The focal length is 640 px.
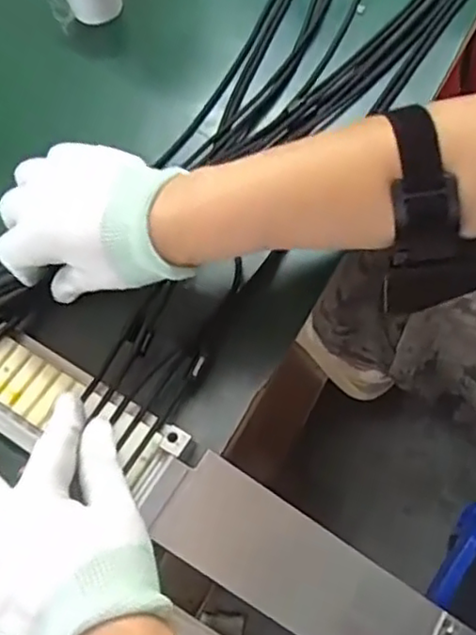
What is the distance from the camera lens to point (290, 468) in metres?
1.170

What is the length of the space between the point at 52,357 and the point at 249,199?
0.162 meters

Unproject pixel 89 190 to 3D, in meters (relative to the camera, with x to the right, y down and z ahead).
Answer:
(-0.082, -0.073, 0.372)

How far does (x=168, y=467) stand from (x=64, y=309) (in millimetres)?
132

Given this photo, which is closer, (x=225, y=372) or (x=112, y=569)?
(x=112, y=569)

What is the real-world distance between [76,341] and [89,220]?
3.60 inches

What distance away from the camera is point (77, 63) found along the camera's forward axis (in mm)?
535

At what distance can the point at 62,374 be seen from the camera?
1.323 ft

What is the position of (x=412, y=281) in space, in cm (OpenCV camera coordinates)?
(10.1, -2.1, 35.7)

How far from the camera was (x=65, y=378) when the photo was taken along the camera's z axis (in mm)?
401

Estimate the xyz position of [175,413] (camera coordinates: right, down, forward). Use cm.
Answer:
(-3.5, 5.6, 38.7)

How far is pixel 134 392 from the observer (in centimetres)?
39.5

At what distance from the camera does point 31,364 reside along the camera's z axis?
1.346 ft

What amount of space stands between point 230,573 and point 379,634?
0.313 ft

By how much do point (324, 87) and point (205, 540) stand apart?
0.334 m

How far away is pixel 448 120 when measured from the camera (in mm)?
331

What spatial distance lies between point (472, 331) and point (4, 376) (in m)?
0.296

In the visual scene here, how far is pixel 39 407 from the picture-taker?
1.299 feet

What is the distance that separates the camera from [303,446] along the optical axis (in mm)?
1161
